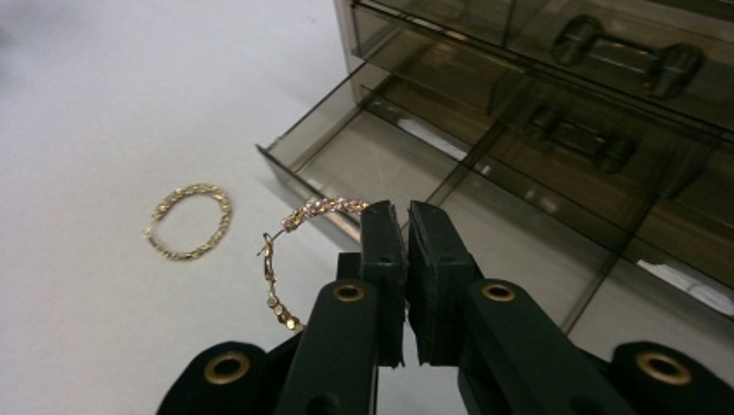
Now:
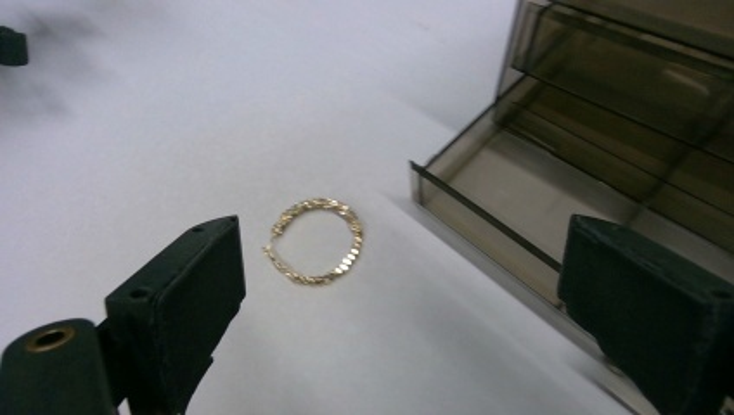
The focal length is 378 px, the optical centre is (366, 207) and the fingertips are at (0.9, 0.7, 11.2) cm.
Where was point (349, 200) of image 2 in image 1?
[224, 184]
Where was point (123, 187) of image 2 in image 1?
[25, 187]
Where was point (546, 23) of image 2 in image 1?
[366, 17]
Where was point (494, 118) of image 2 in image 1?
[355, 101]
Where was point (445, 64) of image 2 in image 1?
[327, 53]
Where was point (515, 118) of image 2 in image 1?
[373, 99]
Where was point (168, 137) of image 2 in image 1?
[71, 138]
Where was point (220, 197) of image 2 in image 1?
[112, 190]
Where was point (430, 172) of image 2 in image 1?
[272, 154]
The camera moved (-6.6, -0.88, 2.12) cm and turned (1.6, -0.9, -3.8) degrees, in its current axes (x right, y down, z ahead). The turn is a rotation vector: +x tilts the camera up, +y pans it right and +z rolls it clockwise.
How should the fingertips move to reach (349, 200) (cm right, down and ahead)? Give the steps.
In image 1: (224, 184)
Lens distortion: small
With the camera's turn undone = (224, 184) rotated by (-1.6, 0.9, 3.8) degrees = (232, 186)
Disparity in x = 232 − 349 = -117 px
Pixels from centre = 232 − 366 = -134 px
Depth = (focal length × move right − pixels from centre × move ahead) / disparity = (378 × (-6.6) − (-134) × 2.12) / (-117) = (-2494.8 − (-284.08)) / (-117) = -2210.72 / (-117) = 18.9 cm
Right of the camera = (x − centre x) × depth / focal length = (349 − 366) × 18.9 / 378 = -0.8 cm
Down from the camera = (y − centre y) × depth / focal length = (200 − 207) × 18.9 / 378 = -0.3 cm
From the fingertips = (right, down, depth) − fingertips = (-0.8, -0.3, 18.9) − (0.9, 0.7, 11.2) = (-1.7, -1.0, 7.7) cm
Between the fingers? no
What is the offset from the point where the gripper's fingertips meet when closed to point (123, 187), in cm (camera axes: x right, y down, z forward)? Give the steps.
In image 1: (25, 187)
Lens distortion: small
With the camera's turn undone = (25, 187) rotated by (-1.6, 0.9, 3.8) degrees = (38, 176)
Disparity in x = 38 − 123 = -85 px
Pixels from centre = 38 − 366 = -328 px
Depth = (focal length × move right − pixels from centre × move ahead) / disparity = (378 × (-6.6) − (-328) × 2.12) / (-85) = (-2494.8 − (-695.36)) / (-85) = -1799.44 / (-85) = 21.2 cm
Right of the camera ≈ -13.8 cm
Down from the camera ≈ -1.1 cm
From the fingertips = (right, down, depth) − fingertips = (-13.8, -1.1, 21.2) − (0.9, 0.7, 11.2) = (-14.7, -1.8, 10.0) cm
Between the fingers? no
